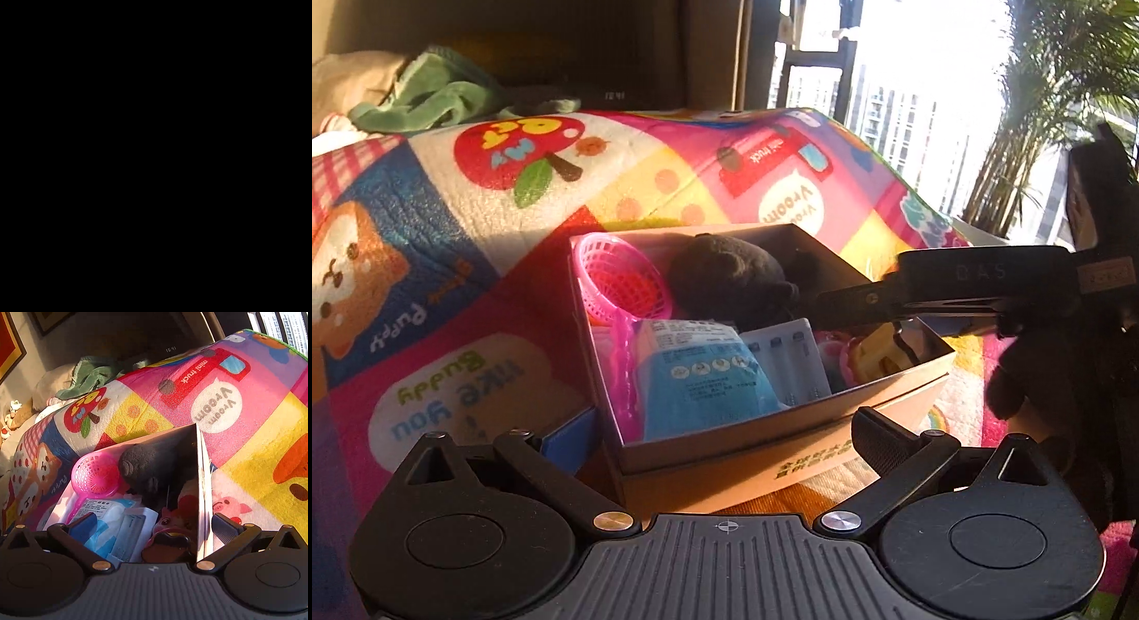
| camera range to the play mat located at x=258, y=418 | 23 cm |
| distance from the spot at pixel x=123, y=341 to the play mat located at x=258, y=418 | 81 cm |
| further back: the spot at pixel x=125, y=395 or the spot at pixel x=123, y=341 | The spot at pixel x=123, y=341 |
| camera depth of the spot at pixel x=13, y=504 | 52 cm |
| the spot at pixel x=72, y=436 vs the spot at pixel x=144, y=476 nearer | The spot at pixel x=144, y=476 |
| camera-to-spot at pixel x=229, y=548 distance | 6 cm |
